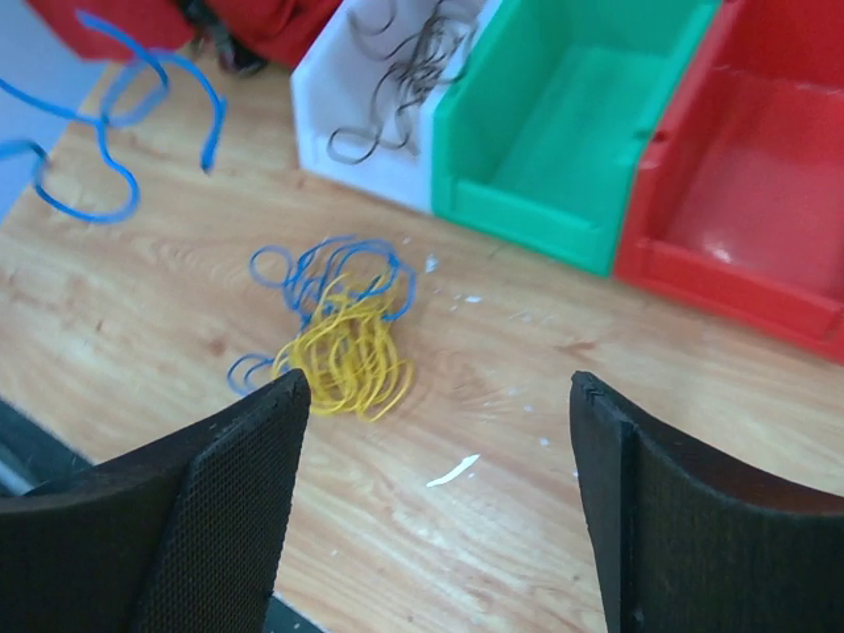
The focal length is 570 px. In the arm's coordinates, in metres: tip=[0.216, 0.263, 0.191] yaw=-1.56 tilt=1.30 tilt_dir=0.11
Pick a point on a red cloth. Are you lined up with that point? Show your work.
Red cloth: pixel (276, 27)
Where the gripper would land if it went straight down: (560, 478)
Error right in the picture ≈ -0.192 m
Error up in the picture ≈ 0.344 m
Picture right, in the arm's axes = (cos(yaw), sin(yaw)) = (cos(-1.56), sin(-1.56)) = (0.011, -1.000)
Picture up, in the arm's axes = (-sin(yaw), cos(yaw)) = (1.000, 0.011)
Move = error right × picture right + error up × picture up = -0.192 × (0.011, -1.000) + 0.344 × (1.000, 0.011) = (0.342, 0.196) m
Target = tip + move = (0.216, 0.263) + (0.342, 0.196) = (0.558, 0.459) m
Length of the move = √(0.342² + 0.196²) = 0.394 m
Lined up (within 0.02 m)? 0.394 ≥ 0.02, so no
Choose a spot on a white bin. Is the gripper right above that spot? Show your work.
White bin: pixel (338, 75)
Where the gripper would land if it went straight down: (560, 478)
Error right in the picture ≈ -0.128 m
Error up in the picture ≈ 0.270 m
Picture right, in the arm's axes = (cos(yaw), sin(yaw)) = (cos(-1.56), sin(-1.56)) = (0.011, -1.000)
Picture up, in the arm's axes = (-sin(yaw), cos(yaw)) = (1.000, 0.011)
Move = error right × picture right + error up × picture up = -0.128 × (0.011, -1.000) + 0.270 × (1.000, 0.011) = (0.269, 0.131) m
Target = tip + move = (0.216, 0.263) + (0.269, 0.131) = (0.485, 0.394) m
Length of the move = √(0.269² + 0.131²) = 0.299 m
Lined up (within 0.02 m)? 0.299 ≥ 0.02, so no
